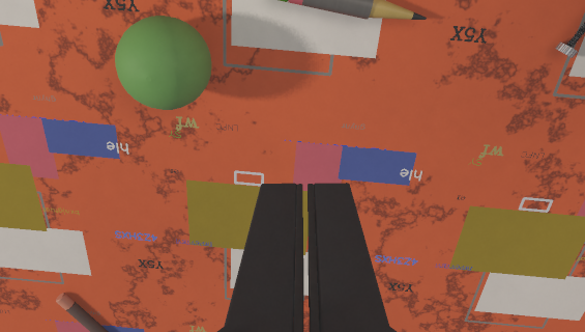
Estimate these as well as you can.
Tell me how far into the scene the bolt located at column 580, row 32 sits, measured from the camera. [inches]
Somewhere near 10.1 in.
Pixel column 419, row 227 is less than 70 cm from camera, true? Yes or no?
yes
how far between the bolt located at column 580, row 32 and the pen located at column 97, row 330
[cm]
I'd say 47.2 cm.
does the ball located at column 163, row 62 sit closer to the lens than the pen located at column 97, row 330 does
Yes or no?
yes
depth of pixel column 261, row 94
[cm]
Maybe 29.8 cm.
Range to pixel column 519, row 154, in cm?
Around 31.0 cm.
